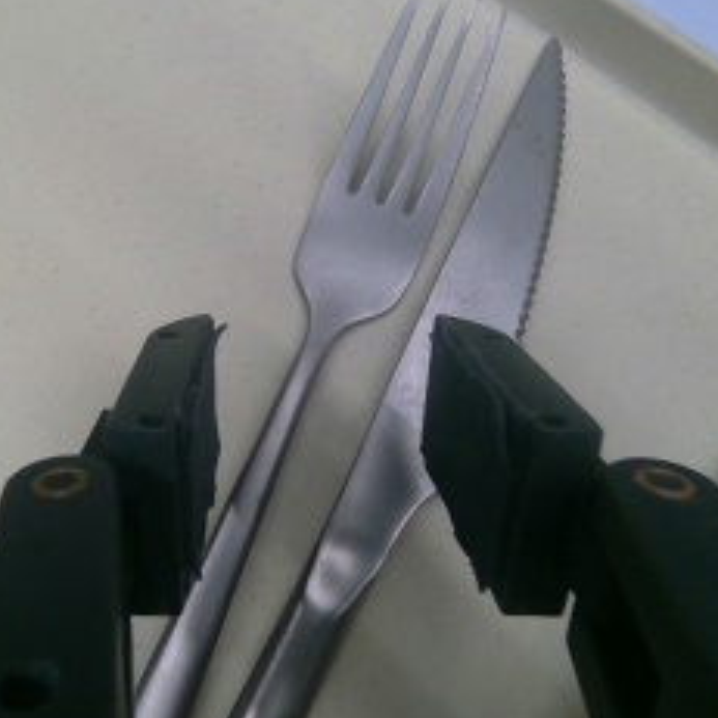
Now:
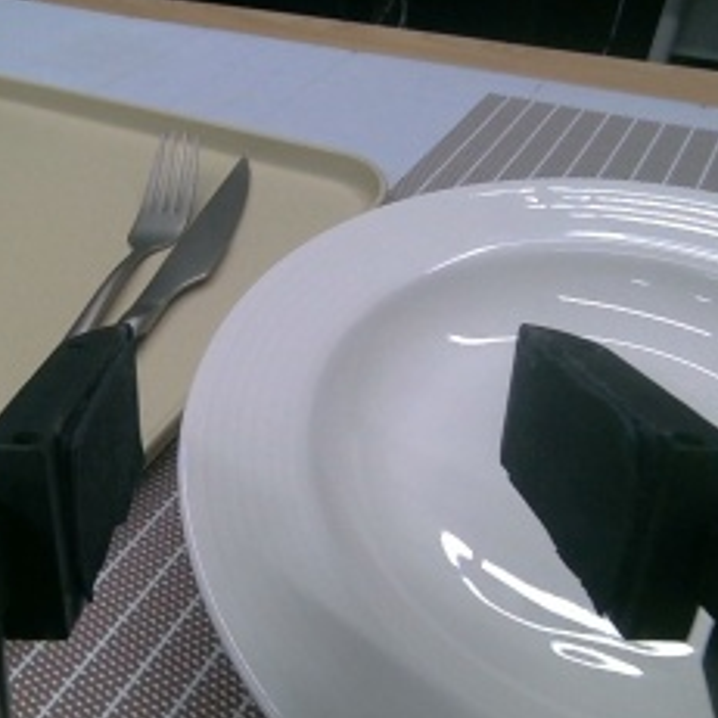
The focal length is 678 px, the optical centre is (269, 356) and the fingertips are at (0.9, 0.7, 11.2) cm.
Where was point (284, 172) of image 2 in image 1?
[636, 111]
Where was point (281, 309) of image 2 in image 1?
out of view
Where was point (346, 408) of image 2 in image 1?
out of view
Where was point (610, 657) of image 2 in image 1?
out of view
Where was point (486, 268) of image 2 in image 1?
out of view
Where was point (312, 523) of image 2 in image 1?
out of view
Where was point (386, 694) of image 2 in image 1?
out of view
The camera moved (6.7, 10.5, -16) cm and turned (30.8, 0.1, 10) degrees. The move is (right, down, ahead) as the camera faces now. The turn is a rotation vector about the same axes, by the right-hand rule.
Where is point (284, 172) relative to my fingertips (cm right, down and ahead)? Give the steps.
Same point in image 1: (636, 111)
Lens distortion: small
With the camera's turn undone = (636, 111) rotated by (-30.8, -0.1, -10) degrees = (597, 429)
Disparity in x = 597 - 284 = 313 px
Pixels from centre = 597 - 269 = 328 px
Depth = (focal length · move right - pixels from centre · move ahead) / disparity = (678 · 6.7 - 328 · (-16)) / 313 = (4542.6 - (-5248)) / 313 = 9790.6 / 313 = 31.3 cm
Right of the camera = (x - centre x) · depth / focal length = (284 - 269) · 31.3 / 678 = 0.7 cm
Down from the camera = (y - centre y) · depth / focal length = (172 - 356) · 31.3 / 678 = -8.5 cm
Offset = (right, down, depth) - fingertips = (0.7, -8.5, 31.3) - (0.9, 0.7, 11.2) = (-0.2, -9.2, 20.1) cm
Is that point where the fingertips would close? no
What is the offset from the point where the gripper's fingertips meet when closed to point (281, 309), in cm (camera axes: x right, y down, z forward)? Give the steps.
Same point in image 1: out of view, so can't triangulate
Estimated depth ≈ 19.7 cm
Right of the camera = (x - centre x) · depth / focal length = (281 - 269) · 19.7 / 678 = 0.3 cm
Down from the camera = (y - centre y) · depth / focal length = (309 - 356) · 19.7 / 678 = -1.4 cm
Offset = (right, down, depth) - fingertips = (0.3, -1.4, 19.7) - (0.9, 0.7, 11.2) = (-0.6, -2.1, 8.5) cm
Is that point where the fingertips would close? no
